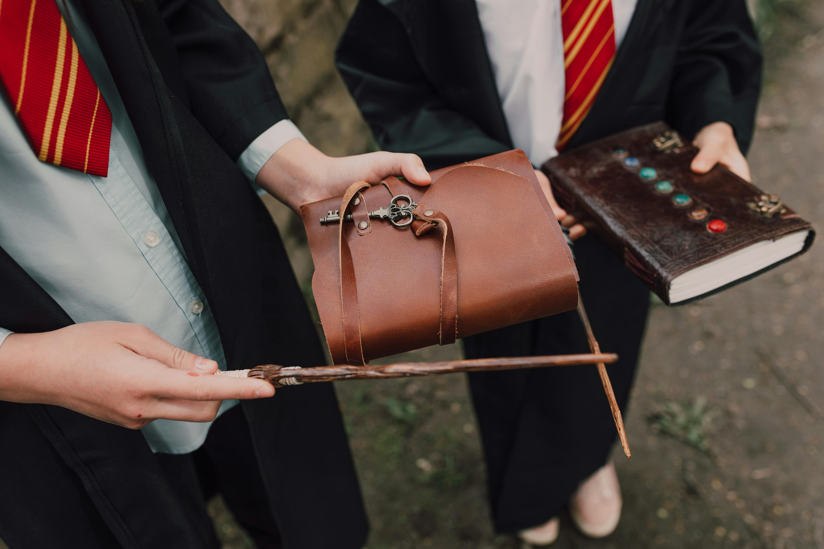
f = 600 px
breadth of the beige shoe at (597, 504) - 7.1 cm
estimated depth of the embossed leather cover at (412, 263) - 43.2 cm
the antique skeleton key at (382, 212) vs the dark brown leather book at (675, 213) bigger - the dark brown leather book
